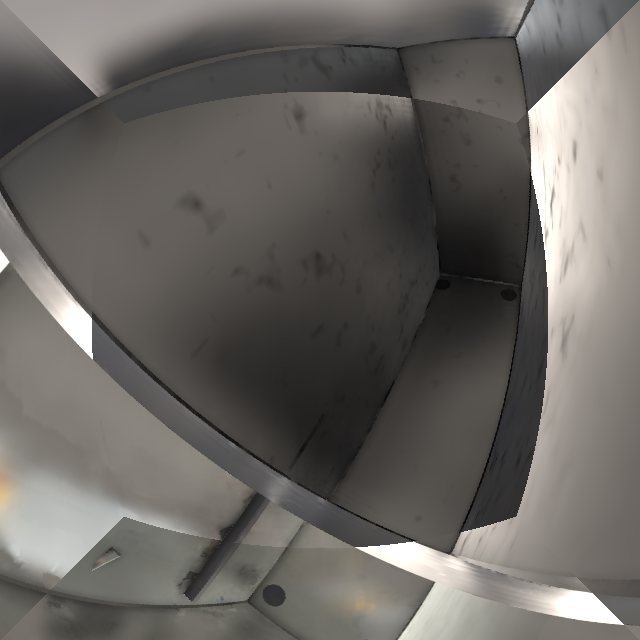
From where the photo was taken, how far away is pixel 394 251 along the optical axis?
0.562 m

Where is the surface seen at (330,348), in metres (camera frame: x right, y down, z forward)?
(0.016, 0.042, 0.429)

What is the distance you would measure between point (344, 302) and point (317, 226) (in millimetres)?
131

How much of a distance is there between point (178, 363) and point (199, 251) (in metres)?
0.099

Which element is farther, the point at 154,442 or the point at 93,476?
the point at 154,442

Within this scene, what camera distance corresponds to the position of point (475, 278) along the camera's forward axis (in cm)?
83.5

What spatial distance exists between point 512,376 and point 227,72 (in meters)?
0.709

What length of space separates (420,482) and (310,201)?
54.7 cm

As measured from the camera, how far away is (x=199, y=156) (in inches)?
8.17

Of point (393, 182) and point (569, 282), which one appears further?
point (393, 182)

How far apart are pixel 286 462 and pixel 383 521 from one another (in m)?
0.269

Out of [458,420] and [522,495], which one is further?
[458,420]

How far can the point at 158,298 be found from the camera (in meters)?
0.209

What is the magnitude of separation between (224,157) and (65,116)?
0.148 meters

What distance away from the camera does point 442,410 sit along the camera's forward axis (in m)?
0.596

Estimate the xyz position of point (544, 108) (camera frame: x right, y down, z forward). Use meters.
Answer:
(0.277, -0.261, 0.213)

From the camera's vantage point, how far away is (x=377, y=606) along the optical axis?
34.2 centimetres

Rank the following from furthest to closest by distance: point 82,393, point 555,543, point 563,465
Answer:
point 82,393 > point 563,465 > point 555,543

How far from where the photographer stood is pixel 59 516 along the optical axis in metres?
0.147

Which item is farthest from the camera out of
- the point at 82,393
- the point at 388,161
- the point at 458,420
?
the point at 458,420

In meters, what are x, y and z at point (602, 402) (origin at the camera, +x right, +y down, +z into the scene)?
(0.112, 0.033, 0.073)

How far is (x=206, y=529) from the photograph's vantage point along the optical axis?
0.991ft

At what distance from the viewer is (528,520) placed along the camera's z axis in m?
0.107
